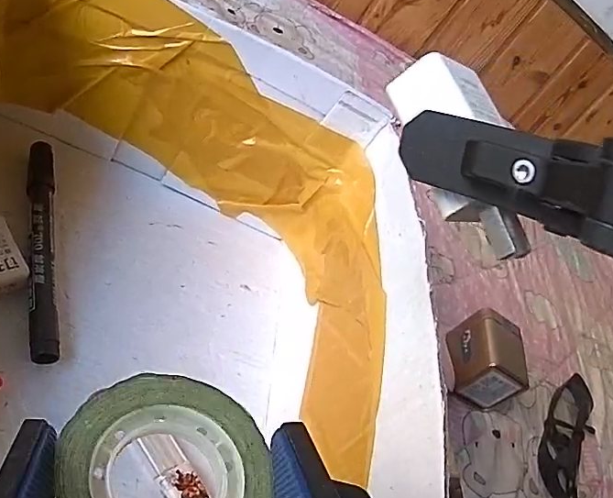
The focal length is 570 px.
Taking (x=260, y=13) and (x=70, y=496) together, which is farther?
(x=260, y=13)

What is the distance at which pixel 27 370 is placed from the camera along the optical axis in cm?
22.8

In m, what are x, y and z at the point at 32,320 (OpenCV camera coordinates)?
(-0.125, 0.033, 0.235)

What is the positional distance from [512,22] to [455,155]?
67.1 cm

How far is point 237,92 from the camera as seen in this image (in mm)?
300

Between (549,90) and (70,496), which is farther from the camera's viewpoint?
(549,90)

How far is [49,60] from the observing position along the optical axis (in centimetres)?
27.9

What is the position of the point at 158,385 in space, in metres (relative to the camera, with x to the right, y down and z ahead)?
(-0.032, 0.030, 0.118)

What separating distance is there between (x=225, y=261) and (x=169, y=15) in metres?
0.151

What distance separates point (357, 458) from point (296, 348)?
10.8 cm

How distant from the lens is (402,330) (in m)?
0.223

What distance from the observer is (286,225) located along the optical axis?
36.5 centimetres

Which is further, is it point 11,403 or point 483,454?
point 483,454

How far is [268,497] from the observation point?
11.5 centimetres

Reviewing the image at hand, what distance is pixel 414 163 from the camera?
0.480 ft

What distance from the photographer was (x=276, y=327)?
333 mm

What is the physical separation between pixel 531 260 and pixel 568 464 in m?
0.272

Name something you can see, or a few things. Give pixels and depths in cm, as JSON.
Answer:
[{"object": "black marker", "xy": [42, 255], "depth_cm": 25.3}, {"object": "white foam box", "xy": [404, 328], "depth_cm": 22.3}, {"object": "green tape roll", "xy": [164, 397], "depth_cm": 11.8}]
